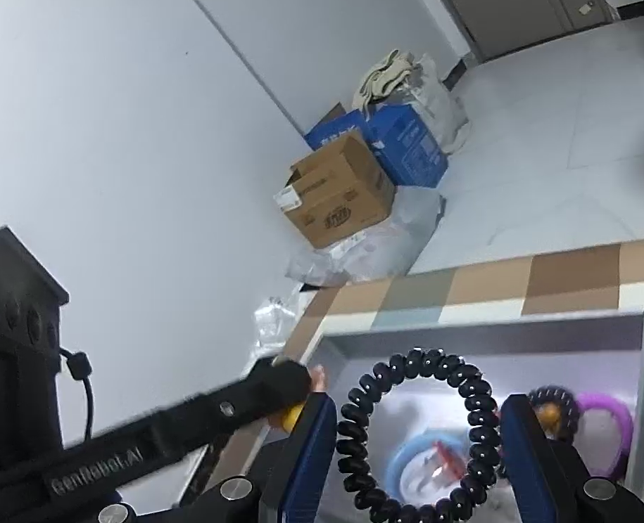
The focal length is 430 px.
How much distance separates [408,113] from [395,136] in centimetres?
11.5

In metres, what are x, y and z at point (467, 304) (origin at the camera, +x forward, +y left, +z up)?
(0.282, -0.098, -0.029)

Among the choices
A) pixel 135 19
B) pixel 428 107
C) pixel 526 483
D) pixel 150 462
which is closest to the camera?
pixel 526 483

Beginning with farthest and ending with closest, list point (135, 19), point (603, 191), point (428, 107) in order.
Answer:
1. point (428, 107)
2. point (135, 19)
3. point (603, 191)

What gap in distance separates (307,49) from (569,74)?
41.25 inches

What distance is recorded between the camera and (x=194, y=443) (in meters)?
0.128

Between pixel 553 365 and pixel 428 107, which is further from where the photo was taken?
pixel 428 107

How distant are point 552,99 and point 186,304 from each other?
1.423 m

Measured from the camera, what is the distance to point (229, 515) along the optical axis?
6.8 cm

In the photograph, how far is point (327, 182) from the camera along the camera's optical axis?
45.00 inches

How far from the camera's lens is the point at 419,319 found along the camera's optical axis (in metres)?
0.304

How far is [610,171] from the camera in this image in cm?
89.0

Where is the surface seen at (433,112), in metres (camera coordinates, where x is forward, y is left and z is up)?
(1.437, -0.372, 0.532)

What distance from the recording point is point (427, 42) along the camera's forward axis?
6.723ft

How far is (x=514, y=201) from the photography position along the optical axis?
42.01 inches

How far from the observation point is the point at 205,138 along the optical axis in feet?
3.856

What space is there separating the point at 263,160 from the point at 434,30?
150.2cm

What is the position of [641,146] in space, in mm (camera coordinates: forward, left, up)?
(874, -804, 323)

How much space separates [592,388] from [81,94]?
1190 millimetres

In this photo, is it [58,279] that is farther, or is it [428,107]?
[428,107]

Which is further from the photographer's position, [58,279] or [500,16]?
[500,16]

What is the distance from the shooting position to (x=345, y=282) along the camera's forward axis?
1.164 m

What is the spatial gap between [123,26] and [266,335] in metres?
0.976
